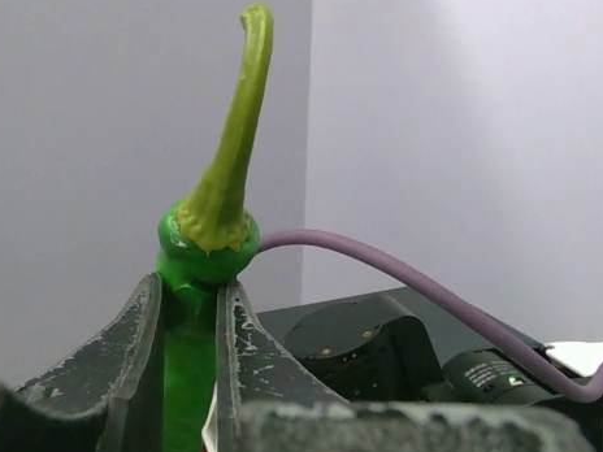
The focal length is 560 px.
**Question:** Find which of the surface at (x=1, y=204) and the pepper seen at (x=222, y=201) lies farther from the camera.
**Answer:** surface at (x=1, y=204)

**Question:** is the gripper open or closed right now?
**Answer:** closed around something

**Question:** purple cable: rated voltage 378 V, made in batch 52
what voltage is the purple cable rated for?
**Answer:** the purple cable is rated for 378 V.

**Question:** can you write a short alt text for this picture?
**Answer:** a gripper holds a shiny green pepper upright by its body, with a purple cable and black equipment behind it.

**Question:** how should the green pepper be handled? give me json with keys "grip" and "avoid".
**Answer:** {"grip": "hold the body gently but firmly", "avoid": "squeezing too hard or yanking on the stem"}

